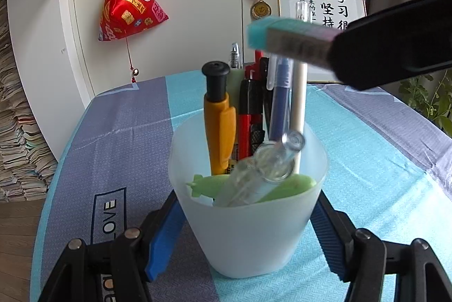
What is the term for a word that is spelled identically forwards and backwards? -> A palindrome
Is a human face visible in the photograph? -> No, there is no human face visible in the photograph.
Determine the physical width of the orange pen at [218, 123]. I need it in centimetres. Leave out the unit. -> 1.2
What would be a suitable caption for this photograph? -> A robotic gripper is positioned around a translucent cup filled with pens and other stationery.
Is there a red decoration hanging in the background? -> Yes, a red decoration hangs in the background.
